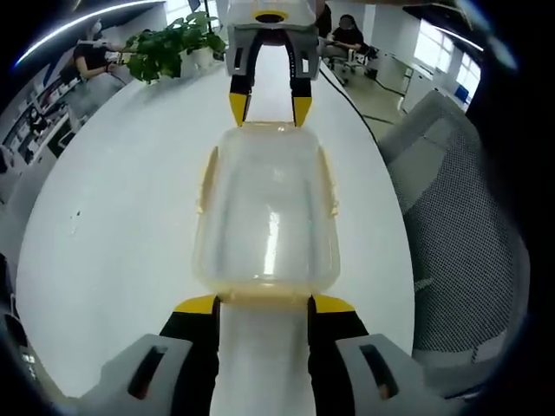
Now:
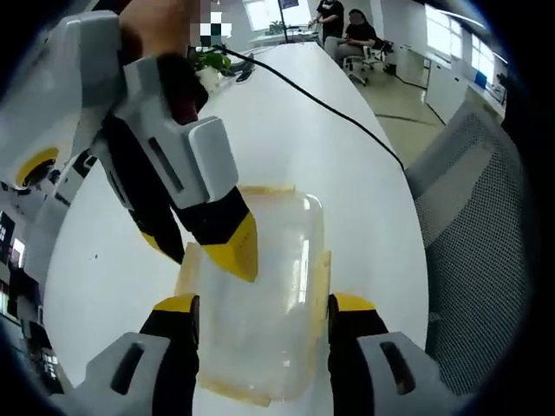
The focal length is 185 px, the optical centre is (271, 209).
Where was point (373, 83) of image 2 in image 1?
[352, 84]
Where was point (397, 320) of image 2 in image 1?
[382, 249]
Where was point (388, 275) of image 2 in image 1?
[368, 211]
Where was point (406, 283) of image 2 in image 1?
[384, 220]
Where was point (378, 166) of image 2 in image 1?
[354, 137]
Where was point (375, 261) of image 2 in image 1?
[356, 200]
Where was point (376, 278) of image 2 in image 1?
[359, 213]
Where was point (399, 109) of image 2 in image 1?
[374, 111]
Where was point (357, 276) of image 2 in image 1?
[343, 209]
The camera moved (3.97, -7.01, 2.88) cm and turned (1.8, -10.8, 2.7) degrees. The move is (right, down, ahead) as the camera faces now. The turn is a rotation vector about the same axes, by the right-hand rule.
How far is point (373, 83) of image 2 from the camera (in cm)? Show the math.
Same point in image 1: (352, 84)
Lens distortion: too large to triangulate
Estimated depth ≈ 212.8 cm
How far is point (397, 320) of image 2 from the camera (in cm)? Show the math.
Same point in image 1: (382, 249)
Lens distortion: too large to triangulate
Estimated depth ≈ 13.5 cm
